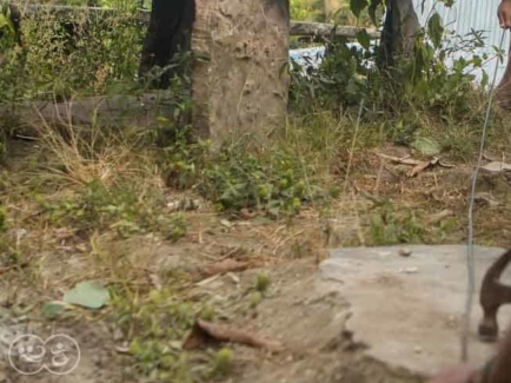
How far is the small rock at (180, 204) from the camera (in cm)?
374.4
